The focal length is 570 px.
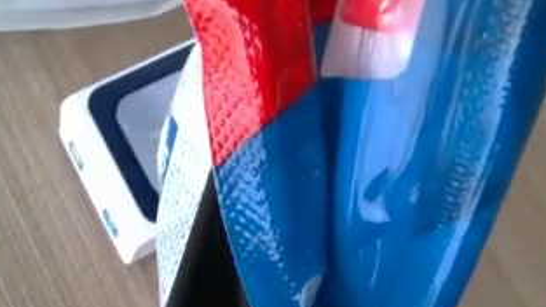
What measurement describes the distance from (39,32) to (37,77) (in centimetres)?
3.2

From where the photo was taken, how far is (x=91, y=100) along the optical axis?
11.57 inches

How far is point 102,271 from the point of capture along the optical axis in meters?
0.322

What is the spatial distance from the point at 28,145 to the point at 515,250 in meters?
0.351

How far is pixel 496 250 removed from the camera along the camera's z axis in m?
0.432

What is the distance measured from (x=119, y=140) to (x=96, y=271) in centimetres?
8.3

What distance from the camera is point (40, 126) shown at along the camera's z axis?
1.099 feet

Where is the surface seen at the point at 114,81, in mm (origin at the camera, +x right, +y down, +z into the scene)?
(-84, -38, 301)

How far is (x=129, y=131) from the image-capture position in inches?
11.54

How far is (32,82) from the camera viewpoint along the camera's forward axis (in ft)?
1.125

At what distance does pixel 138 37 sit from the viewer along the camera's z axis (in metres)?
0.381

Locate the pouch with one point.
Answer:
[389, 149]

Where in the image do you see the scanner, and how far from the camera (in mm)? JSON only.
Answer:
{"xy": [124, 164], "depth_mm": 288}

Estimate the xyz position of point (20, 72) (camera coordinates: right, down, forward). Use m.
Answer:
(-0.154, -0.050, 0.343)

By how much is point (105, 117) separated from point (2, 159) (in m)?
0.079

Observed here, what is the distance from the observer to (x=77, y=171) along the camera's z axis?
0.331m
